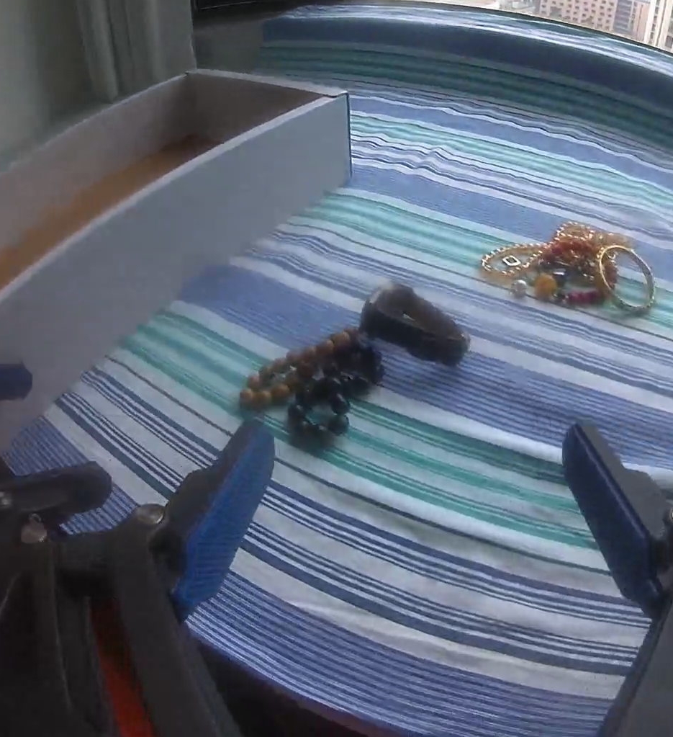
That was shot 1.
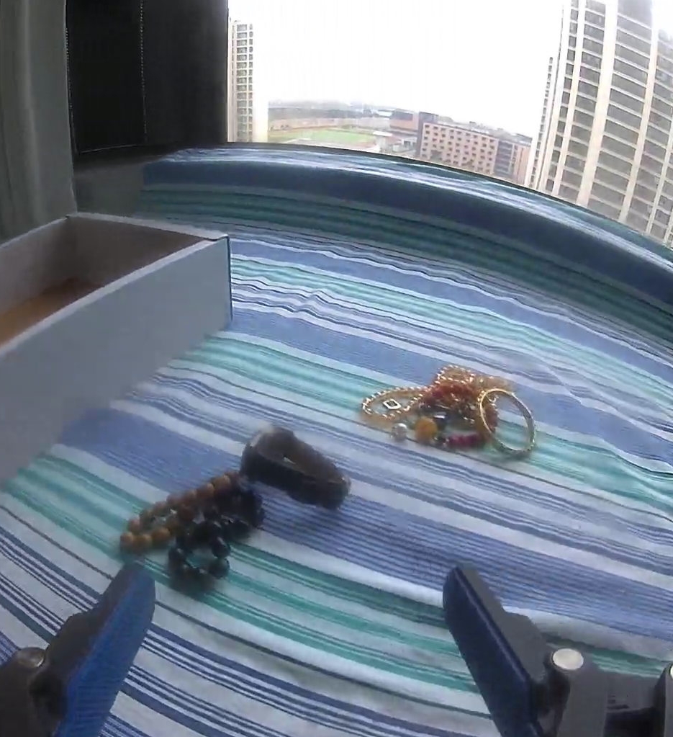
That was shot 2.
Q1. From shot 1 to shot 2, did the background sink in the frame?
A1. yes

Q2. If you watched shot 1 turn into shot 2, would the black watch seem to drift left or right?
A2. left

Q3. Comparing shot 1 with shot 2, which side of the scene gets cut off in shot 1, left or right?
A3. right

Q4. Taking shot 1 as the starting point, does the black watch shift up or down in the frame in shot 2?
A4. down

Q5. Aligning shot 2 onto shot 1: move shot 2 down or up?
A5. up

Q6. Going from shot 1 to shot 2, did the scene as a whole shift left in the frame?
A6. yes

